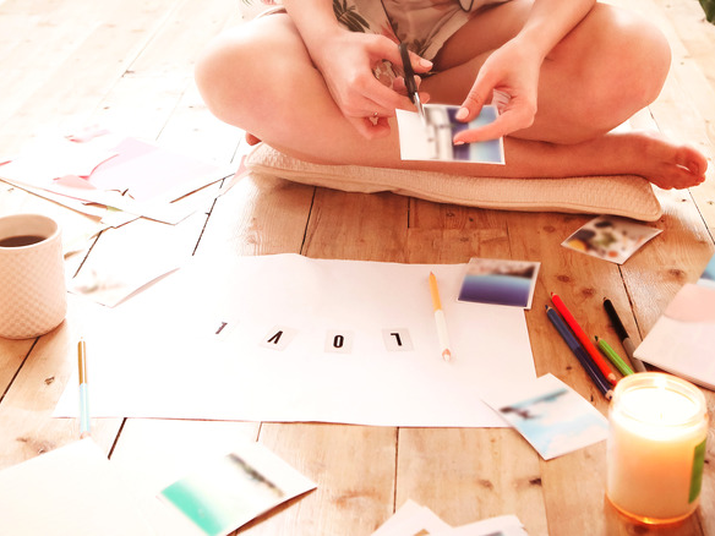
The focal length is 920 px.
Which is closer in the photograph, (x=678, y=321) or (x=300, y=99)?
(x=678, y=321)

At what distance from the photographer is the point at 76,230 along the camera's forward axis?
1.54 m

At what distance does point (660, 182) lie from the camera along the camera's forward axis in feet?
5.18

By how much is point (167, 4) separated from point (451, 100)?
1371 mm

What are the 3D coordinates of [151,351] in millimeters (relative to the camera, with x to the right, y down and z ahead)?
(-273, 111, 1222)

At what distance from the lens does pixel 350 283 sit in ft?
4.49

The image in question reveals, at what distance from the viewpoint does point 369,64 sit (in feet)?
4.42

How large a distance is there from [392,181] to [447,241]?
198 millimetres

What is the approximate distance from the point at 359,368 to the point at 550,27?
24.9 inches

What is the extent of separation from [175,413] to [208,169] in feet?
2.41

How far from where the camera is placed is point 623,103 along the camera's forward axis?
1.52 m

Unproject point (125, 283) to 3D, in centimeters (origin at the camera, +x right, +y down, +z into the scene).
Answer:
(-35, 2, 138)

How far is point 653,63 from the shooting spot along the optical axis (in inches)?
58.6

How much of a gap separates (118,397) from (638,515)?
0.62m

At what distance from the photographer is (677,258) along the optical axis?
1431mm

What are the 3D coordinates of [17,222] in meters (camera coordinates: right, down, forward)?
(-0.46, -0.06, 1.24)

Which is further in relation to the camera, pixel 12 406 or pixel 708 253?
pixel 708 253

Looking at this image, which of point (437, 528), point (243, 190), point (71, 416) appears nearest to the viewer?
point (437, 528)

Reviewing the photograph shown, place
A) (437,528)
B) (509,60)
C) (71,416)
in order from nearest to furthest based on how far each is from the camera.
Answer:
1. (437,528)
2. (71,416)
3. (509,60)

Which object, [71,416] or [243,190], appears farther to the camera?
[243,190]

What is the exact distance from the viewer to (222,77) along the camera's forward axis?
1.51m

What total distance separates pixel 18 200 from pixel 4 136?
11.8 inches

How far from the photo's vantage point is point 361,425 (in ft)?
3.58
